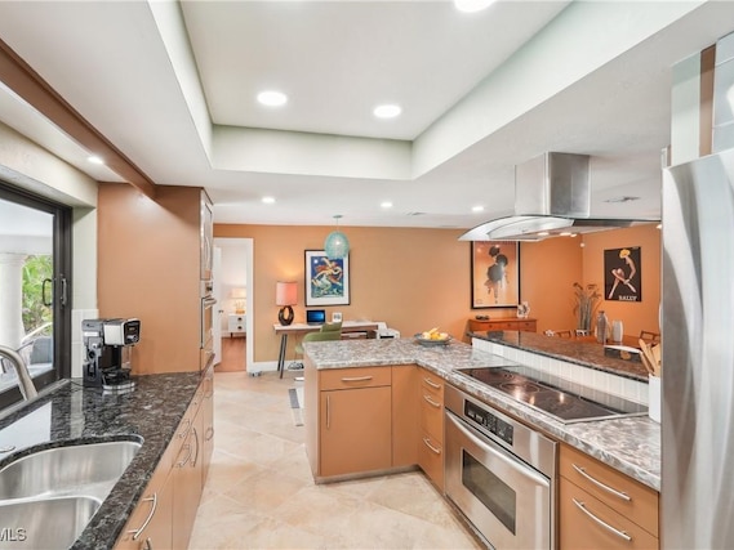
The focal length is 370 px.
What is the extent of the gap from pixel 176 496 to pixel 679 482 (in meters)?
1.84

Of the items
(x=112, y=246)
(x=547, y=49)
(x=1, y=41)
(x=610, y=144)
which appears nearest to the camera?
(x=1, y=41)

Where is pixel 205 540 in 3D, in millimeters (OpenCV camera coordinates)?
(-912, 1495, 2067)

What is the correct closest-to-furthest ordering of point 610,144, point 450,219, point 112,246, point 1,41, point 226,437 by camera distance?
point 1,41 < point 610,144 < point 112,246 < point 226,437 < point 450,219

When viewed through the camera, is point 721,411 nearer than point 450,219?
Yes

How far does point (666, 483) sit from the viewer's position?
1100 millimetres

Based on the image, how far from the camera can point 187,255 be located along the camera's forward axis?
260cm

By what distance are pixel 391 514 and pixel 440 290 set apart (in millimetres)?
4667

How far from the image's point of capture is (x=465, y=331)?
270 inches

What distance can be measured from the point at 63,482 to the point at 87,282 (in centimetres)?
140

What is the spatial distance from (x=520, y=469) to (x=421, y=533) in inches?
33.6

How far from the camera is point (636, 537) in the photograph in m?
1.26

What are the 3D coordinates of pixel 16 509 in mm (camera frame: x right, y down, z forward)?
(-1102, 736, 1123)

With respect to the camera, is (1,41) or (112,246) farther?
(112,246)

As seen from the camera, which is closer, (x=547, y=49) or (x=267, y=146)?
(x=547, y=49)

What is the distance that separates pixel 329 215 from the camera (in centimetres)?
490

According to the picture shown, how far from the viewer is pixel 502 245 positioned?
23.0ft

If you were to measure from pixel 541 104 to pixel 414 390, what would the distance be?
199 cm

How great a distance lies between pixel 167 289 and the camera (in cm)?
257

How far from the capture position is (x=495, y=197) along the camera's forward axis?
141 inches

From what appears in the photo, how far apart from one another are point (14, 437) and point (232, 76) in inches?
72.2

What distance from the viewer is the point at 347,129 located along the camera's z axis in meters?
2.46

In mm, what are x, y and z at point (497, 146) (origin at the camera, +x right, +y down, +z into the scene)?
(688, -687, 2033)
